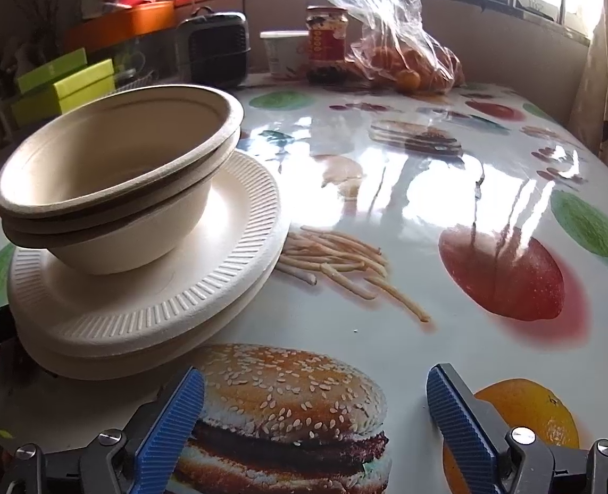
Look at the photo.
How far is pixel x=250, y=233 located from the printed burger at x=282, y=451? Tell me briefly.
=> A string stretched from pixel x=250, y=233 to the printed burger at x=282, y=451 would measure 10.2 centimeters.
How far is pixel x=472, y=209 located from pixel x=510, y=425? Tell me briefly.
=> A string stretched from pixel x=472, y=209 to pixel x=510, y=425 would measure 15.0 centimeters.
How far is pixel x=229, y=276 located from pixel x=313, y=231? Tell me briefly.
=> A string stretched from pixel x=229, y=276 to pixel x=313, y=231 would measure 6.6 centimeters.
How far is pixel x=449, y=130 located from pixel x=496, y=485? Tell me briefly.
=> A string stretched from pixel x=449, y=130 to pixel x=496, y=485 would measure 34.9 centimeters.
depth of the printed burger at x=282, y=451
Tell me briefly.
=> The camera is separated from the printed burger at x=282, y=451 by 9.5 centimeters.
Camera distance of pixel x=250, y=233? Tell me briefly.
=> The camera sees pixel x=250, y=233 at a depth of 16.1 centimeters.
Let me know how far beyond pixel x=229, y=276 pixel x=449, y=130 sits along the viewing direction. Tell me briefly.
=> Along the optical axis, pixel x=449, y=130 is offset behind pixel x=229, y=276 by 18.7 centimeters.
